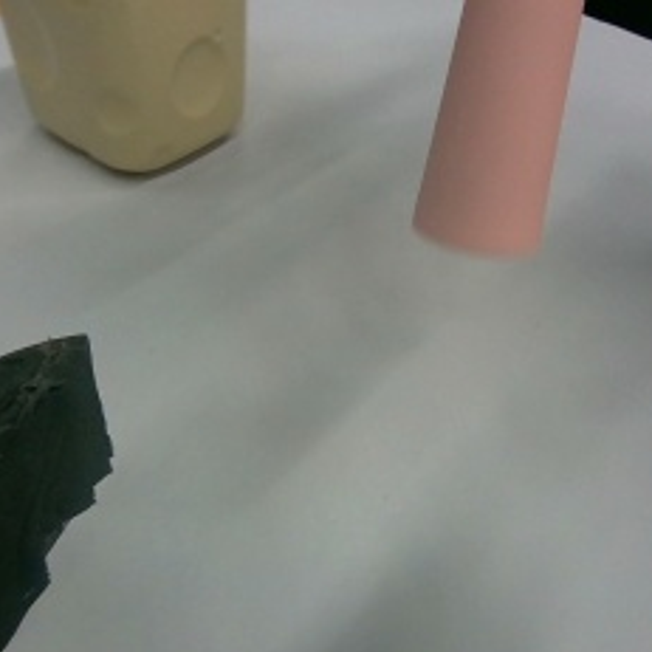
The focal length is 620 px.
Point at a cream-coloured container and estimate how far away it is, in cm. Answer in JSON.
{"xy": [128, 77], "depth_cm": 24.0}
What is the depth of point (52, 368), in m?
0.077
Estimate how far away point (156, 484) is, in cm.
18.5
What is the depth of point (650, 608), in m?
0.179
